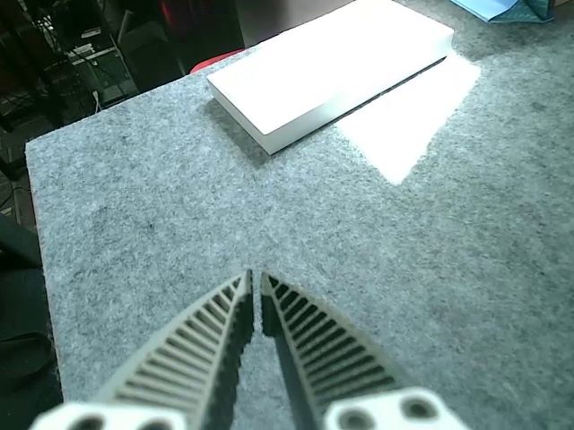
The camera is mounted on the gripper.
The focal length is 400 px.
[INFO] point (101, 64) minus point (543, 200) depth: 41.5 in
[INFO] point (301, 82) minus point (93, 319) depth: 3.1 in
[INFO] point (296, 67) minus point (279, 240) depth: 3.0 in
[INFO] distance camera to point (97, 230): 11.5 in
[INFO] point (101, 64) distance from point (296, 67): 46.9 in
